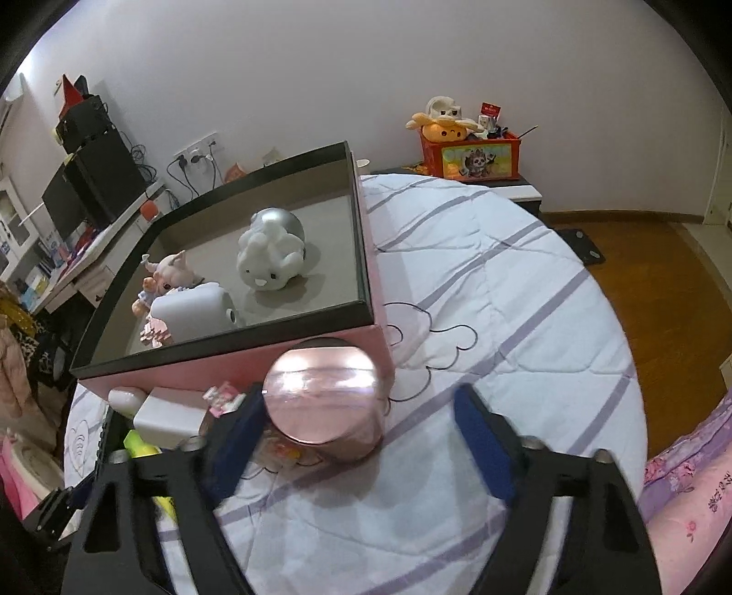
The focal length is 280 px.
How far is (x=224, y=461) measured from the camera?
6.7cm

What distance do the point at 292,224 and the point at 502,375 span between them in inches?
7.09

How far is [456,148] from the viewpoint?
0.747 m

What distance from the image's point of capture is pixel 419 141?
0.945m

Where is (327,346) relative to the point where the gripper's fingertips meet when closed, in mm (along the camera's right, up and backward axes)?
(-15, 23, 15)

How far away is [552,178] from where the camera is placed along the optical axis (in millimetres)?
1001

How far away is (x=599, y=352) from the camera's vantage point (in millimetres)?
119

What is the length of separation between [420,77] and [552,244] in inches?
38.57

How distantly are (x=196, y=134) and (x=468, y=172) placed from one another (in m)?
1.074

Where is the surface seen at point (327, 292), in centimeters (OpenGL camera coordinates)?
(-2.3, 1.5, -19.8)

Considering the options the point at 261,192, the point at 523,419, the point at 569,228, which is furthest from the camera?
the point at 569,228

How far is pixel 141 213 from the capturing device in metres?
0.793

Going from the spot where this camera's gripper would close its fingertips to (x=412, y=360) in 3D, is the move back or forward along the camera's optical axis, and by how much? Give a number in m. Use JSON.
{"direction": "forward", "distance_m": 0.022}

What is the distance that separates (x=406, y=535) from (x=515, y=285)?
156 mm

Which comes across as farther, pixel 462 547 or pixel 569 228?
pixel 569 228

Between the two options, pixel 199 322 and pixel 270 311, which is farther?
pixel 270 311

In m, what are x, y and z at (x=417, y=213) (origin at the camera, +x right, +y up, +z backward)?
(0.051, 0.089, -0.234)

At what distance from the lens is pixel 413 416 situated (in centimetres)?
13.2

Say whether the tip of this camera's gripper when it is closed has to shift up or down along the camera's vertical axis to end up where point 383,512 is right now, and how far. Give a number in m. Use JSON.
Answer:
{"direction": "down", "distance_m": 0.053}

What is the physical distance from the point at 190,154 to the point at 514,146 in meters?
1.244

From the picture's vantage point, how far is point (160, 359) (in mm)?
131

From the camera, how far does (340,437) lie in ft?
0.301

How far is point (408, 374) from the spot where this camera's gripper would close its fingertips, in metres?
0.031

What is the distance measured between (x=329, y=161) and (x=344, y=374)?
0.250 m

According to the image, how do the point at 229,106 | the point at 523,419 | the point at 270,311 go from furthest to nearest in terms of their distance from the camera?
the point at 229,106, the point at 270,311, the point at 523,419

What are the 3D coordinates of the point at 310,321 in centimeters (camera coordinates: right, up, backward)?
(-2.0, -0.3, -11.5)

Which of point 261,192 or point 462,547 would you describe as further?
point 261,192
